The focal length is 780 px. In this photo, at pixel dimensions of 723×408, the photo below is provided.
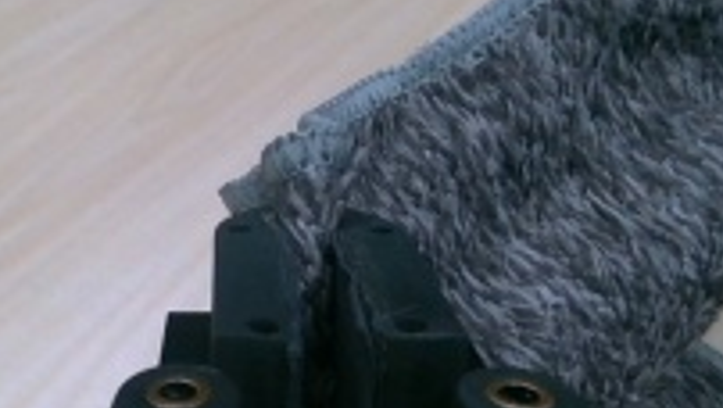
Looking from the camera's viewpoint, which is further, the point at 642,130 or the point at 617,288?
the point at 642,130

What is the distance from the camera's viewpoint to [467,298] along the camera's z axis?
105mm

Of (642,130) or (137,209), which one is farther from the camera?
(137,209)

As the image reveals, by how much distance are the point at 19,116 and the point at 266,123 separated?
0.10 meters

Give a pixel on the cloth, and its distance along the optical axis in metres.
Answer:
[624, 198], 0.118 metres

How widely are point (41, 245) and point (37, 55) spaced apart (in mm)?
100

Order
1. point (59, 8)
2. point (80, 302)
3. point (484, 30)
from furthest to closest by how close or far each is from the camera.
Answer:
1. point (59, 8)
2. point (80, 302)
3. point (484, 30)

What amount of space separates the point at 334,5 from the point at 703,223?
0.24m

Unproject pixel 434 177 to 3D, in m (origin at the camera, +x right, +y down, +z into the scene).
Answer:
(0.009, -0.003, 0.107)

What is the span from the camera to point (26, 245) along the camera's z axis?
0.798ft

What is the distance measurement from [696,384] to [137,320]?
15.4cm

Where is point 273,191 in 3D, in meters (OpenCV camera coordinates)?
(-0.012, -0.002, 0.100)

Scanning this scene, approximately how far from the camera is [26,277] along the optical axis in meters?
0.24

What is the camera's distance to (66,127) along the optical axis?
0.917ft

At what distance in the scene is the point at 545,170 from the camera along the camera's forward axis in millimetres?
117

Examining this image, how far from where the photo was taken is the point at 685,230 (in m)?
0.12

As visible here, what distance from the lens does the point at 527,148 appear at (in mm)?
116

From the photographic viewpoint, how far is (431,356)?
0.07 metres
